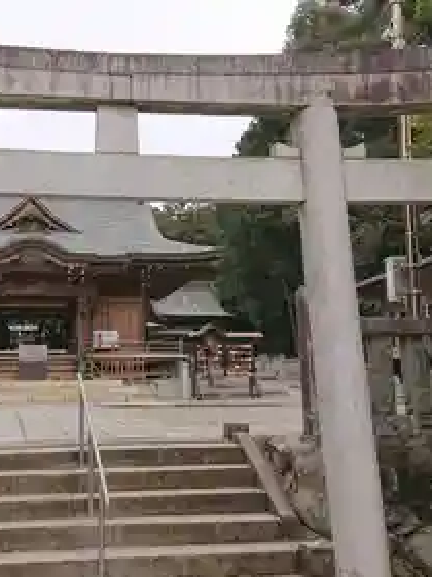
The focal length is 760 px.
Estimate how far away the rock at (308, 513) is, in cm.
550.0
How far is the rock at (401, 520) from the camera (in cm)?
550.4
